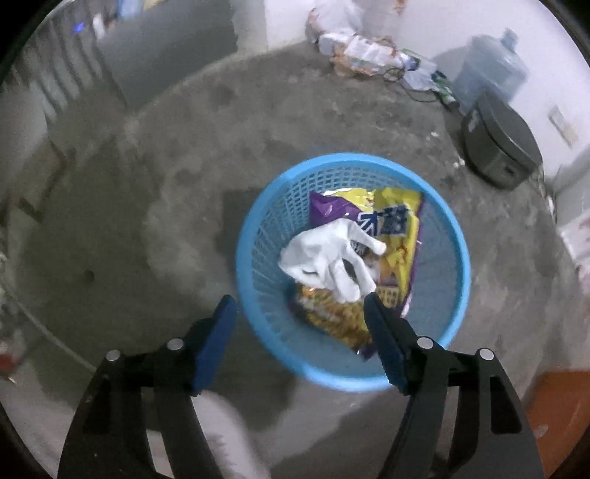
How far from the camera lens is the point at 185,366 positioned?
0.062 meters

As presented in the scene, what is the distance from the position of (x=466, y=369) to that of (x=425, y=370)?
2.0 centimetres

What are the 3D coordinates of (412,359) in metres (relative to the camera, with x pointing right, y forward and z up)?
(0.040, 0.068, -0.042)

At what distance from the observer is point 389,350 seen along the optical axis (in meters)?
0.077

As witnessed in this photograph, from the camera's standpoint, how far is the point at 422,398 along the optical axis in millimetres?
48

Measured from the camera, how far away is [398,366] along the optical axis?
0.068 m

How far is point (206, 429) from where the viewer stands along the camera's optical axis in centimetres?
23.4

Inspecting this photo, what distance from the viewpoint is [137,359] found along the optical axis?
0.205ft

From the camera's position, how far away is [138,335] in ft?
0.945

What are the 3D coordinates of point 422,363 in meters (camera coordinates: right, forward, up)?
(0.043, 0.065, -0.042)

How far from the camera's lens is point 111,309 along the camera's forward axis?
0.967 ft
